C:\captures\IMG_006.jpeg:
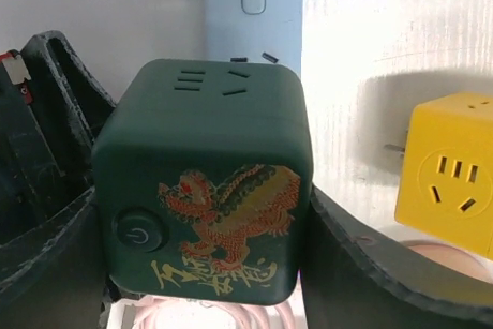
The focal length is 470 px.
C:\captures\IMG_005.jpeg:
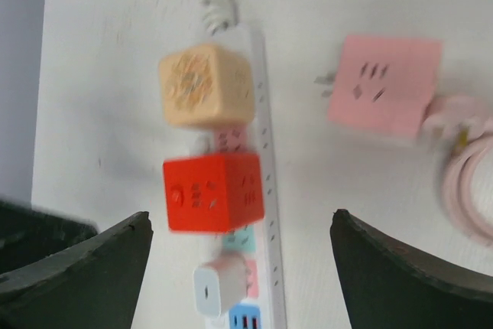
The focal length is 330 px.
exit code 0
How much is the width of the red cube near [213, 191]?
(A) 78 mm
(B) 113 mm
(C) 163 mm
A
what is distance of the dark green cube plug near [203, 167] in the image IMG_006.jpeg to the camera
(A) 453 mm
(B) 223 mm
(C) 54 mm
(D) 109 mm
D
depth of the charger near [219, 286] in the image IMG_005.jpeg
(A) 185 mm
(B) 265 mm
B
